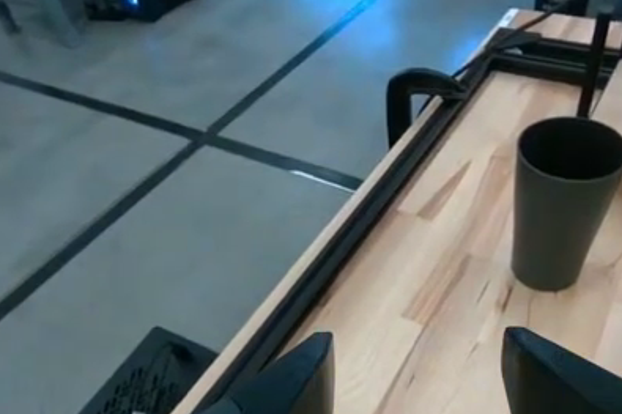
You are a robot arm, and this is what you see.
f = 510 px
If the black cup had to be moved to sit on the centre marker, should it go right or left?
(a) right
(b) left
(b) left
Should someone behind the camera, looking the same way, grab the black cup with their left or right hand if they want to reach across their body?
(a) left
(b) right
(a) left
